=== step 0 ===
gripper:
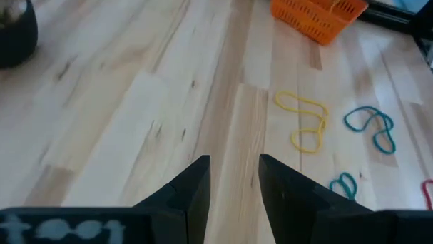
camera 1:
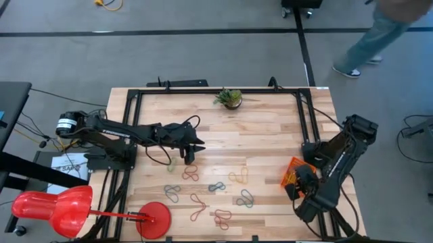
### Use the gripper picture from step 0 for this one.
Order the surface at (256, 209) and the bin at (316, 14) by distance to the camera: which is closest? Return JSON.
{"estimate": "surface at (256, 209)"}

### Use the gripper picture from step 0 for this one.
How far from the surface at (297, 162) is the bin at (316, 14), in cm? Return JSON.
{"estimate_cm": 27.4}

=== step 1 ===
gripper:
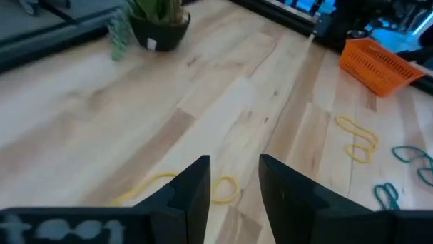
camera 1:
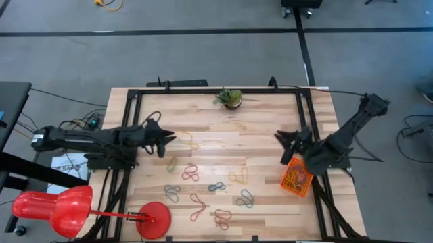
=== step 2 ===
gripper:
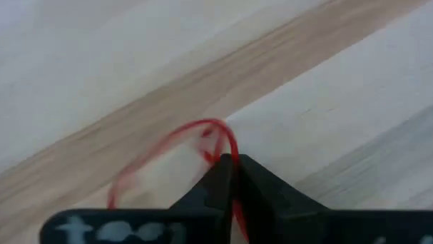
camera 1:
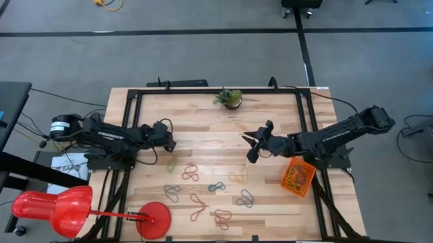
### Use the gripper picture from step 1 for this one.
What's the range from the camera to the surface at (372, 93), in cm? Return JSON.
{"estimate_cm": 50.6}

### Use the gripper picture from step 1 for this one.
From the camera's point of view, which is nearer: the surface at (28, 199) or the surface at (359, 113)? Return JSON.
{"estimate": "surface at (28, 199)"}

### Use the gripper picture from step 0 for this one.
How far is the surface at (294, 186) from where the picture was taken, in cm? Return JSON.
{"estimate_cm": 7.3}

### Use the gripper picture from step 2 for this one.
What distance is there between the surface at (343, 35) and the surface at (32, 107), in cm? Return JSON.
{"estimate_cm": 17.1}

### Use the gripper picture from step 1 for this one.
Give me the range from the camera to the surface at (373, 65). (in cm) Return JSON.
{"estimate_cm": 49.1}

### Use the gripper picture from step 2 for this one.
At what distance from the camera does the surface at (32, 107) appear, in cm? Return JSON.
{"estimate_cm": 12.8}

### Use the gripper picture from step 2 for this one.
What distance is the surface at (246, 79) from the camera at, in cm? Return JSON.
{"estimate_cm": 11.8}

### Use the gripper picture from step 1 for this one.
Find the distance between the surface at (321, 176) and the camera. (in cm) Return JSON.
{"estimate_cm": 30.5}

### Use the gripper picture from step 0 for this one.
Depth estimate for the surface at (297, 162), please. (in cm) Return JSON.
{"estimate_cm": 26.7}

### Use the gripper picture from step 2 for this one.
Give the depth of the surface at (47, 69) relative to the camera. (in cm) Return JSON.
{"estimate_cm": 13.2}

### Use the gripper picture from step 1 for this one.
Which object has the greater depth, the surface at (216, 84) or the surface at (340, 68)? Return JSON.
{"estimate": "surface at (340, 68)"}

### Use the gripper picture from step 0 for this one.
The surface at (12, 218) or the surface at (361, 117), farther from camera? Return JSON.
{"estimate": "surface at (361, 117)"}

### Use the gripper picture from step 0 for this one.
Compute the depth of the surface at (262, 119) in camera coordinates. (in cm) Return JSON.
{"estimate_cm": 29.5}

